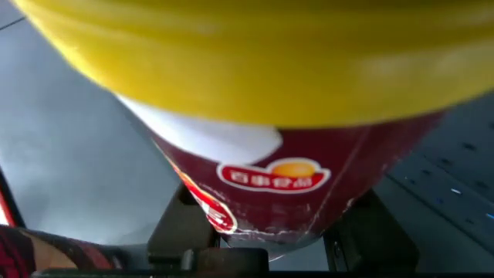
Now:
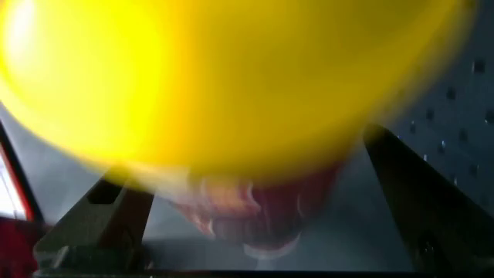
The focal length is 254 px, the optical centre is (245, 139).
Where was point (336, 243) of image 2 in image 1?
[305, 248]
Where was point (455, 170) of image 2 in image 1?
[413, 177]
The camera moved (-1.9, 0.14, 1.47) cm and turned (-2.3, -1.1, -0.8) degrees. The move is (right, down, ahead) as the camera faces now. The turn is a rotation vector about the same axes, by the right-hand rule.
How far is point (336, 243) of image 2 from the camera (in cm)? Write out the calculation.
Same point in image 1: (305, 248)
Lens distortion: small
With the camera's turn undone = (305, 248) rotated by (2.3, 1.1, 0.8) degrees = (308, 237)
Disparity in x = 308 - 336 = -28 px
Pixels from centre = 308 - 245 = 63 px
Depth = (focal length * move right - pixels from centre * move ahead) / disparity = (254 * (-1.9) - 63 * 1.47) / (-28) = (-482.6 - 92.61) / (-28) = -575.21 / (-28) = 20.5 cm
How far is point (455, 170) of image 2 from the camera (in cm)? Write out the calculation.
Same point in image 1: (413, 177)
Lens distortion: small
With the camera's turn undone = (413, 177) rotated by (2.3, 1.1, 0.8) degrees = (419, 169)
Disparity in x = 419 - 455 = -36 px
Pixels from centre = 419 - 245 = 174 px
Depth = (focal length * move right - pixels from centre * move ahead) / disparity = (254 * (-1.9) - 174 * 1.47) / (-36) = (-482.6 - 255.78) / (-36) = -738.38 / (-36) = 20.5 cm
